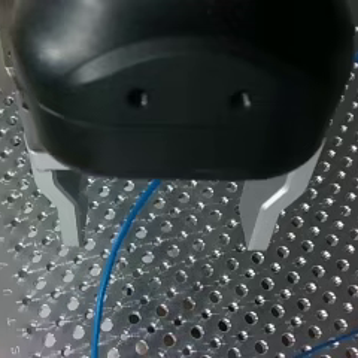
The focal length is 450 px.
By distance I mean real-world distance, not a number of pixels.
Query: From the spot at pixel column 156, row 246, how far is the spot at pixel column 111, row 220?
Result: About 40 mm.
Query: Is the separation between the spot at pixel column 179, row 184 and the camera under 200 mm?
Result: No.
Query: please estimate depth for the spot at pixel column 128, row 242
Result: About 336 mm.
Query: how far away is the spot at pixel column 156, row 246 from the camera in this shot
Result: About 336 mm.
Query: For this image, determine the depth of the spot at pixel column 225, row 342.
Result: About 314 mm.
